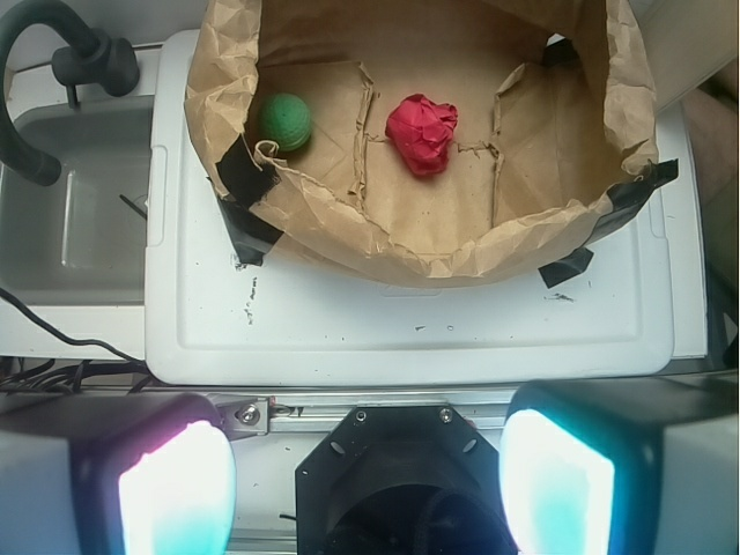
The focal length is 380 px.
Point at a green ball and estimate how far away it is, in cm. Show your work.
Pixel: (283, 112)
Opposite edges: (285, 94), (285, 150)
Size in pixels = 150 - 94 = 56 px
Actual size ≈ 4.0 cm
Depth = focal length * actual size / size in pixels = 380 * 4.0 / 56 = 27.1 cm
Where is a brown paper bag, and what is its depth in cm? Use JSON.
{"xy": [548, 135], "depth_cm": 28.9}
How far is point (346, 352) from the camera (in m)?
0.282
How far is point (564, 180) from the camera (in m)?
0.285
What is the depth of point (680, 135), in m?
0.289
